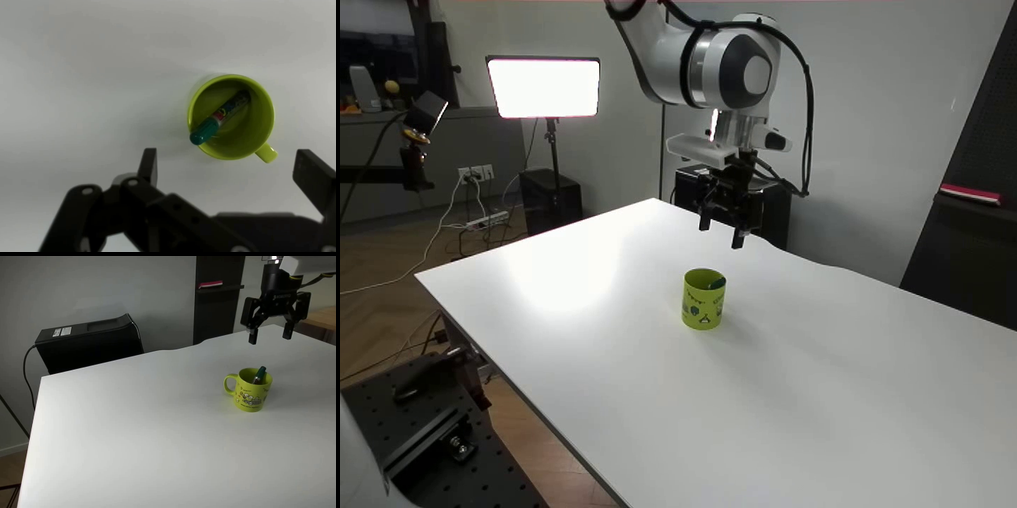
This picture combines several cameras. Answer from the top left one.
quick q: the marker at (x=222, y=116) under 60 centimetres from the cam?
Yes.

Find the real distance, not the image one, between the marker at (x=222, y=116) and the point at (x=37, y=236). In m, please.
0.343 metres.

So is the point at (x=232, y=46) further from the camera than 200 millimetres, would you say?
Yes.

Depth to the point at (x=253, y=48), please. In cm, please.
32.4 centimetres.

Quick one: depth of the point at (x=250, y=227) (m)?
0.089 metres.

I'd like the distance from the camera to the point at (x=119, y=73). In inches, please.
13.4 inches.

